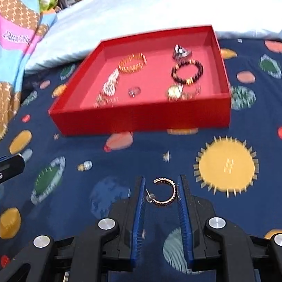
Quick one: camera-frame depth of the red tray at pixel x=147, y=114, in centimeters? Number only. 25.4
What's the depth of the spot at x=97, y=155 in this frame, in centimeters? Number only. 27.6
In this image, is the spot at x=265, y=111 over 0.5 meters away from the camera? no
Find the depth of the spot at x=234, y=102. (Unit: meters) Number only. 0.274
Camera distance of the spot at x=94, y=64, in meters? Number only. 0.407
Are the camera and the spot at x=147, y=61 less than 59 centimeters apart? yes
